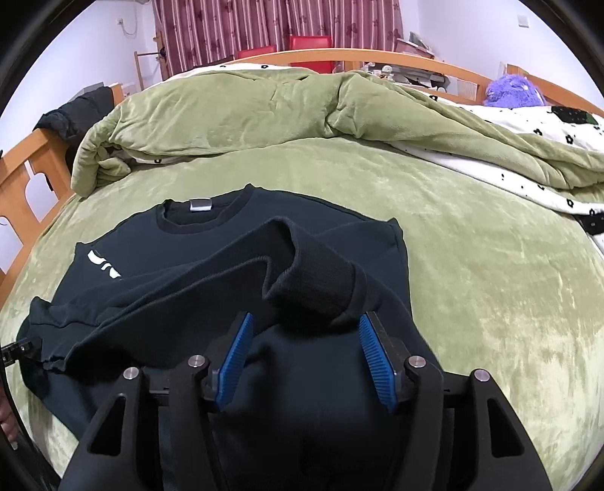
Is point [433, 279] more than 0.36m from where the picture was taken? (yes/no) no
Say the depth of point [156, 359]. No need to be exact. approximately 0.13m
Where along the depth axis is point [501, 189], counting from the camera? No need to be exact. approximately 0.34m
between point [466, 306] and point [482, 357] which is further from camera point [466, 306]
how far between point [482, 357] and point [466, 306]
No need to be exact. approximately 0.06m
